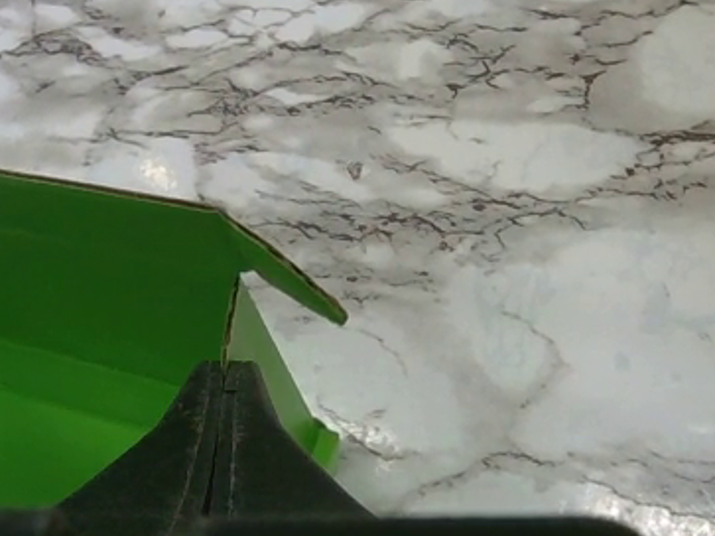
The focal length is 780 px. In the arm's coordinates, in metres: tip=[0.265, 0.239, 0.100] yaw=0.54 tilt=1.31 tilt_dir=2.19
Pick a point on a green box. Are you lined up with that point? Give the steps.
Green box: at (62, 306)
Going straight down, the gripper lands at: (321, 466)
Offset right in the picture ≈ -0.054 m
Offset up in the picture ≈ 0.033 m
Picture right, in the arm's axes = (cos(yaw), sin(yaw)) = (cos(0.54), sin(0.54)) = (0.858, 0.514)
Picture up, in the arm's axes = (-sin(yaw), cos(yaw)) = (-0.514, 0.858)
Move = offset right * picture right + offset up * picture up = -0.054 * (0.858, 0.514) + 0.033 * (-0.514, 0.858) = (-0.063, 0.001) m
New position = tip + move = (0.265, 0.239) + (-0.063, 0.001) = (0.202, 0.240) m
Length of the move = sqrt((-0.063)^2 + 0.001^2) = 0.063 m
Lined up (within 0.02 m)? 0.063 >= 0.02, so no
